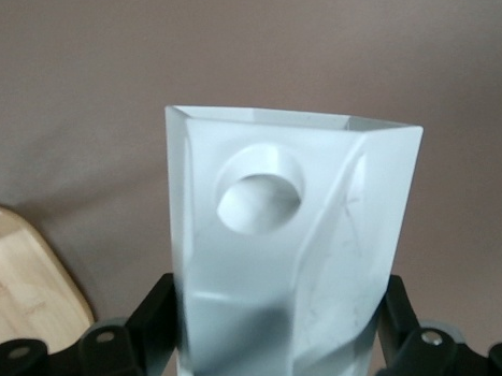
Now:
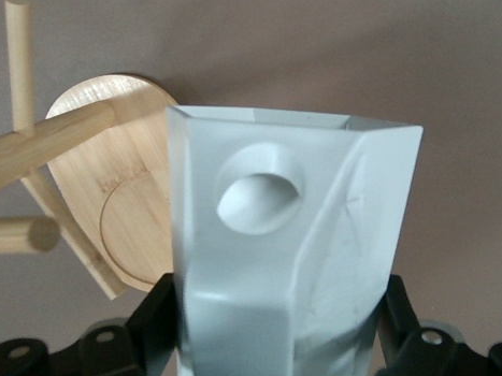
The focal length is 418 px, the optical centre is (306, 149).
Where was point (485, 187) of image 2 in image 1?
hidden
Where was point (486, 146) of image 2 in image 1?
hidden
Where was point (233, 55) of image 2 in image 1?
[76, 180]
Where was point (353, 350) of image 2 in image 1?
moved
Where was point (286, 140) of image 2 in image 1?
moved
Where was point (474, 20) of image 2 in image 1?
hidden
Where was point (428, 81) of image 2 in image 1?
hidden
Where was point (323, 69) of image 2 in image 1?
[155, 184]
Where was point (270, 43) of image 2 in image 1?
[107, 167]
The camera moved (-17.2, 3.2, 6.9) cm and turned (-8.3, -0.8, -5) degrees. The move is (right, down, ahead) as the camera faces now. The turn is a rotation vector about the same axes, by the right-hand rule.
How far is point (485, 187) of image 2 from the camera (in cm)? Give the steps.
Match in image 1: hidden, so can't triangulate
Depth by eye ≈ 43.1 cm
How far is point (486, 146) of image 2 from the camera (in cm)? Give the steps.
Match in image 1: hidden, so can't triangulate
Depth by eye ≈ 42.0 cm
